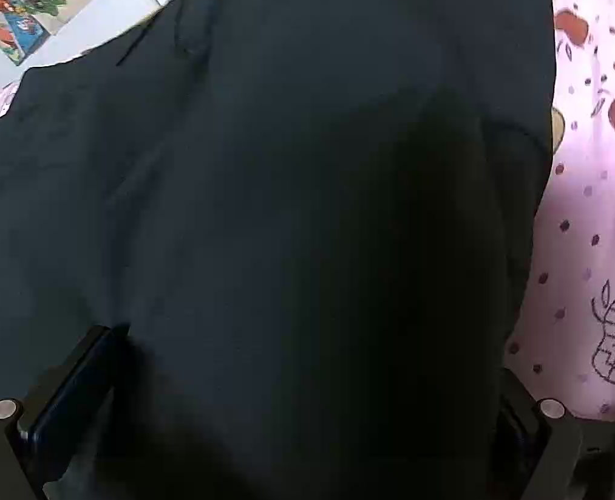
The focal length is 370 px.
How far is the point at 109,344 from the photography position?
9.6 cm

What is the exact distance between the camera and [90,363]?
0.279 ft

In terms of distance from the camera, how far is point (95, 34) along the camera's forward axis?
1.872 feet

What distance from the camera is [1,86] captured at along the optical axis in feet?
2.557

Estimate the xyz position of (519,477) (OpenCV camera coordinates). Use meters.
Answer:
(0.044, 0.047, 0.057)

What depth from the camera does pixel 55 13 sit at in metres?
0.521

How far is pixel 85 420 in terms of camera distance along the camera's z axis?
0.078 metres

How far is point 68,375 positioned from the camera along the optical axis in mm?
78

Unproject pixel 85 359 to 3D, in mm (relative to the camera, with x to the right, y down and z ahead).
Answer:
(-58, 31, 85)

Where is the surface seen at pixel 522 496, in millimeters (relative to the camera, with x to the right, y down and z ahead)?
(39, 45, 48)

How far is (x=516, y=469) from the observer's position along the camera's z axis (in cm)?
5.9

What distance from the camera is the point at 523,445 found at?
62 millimetres
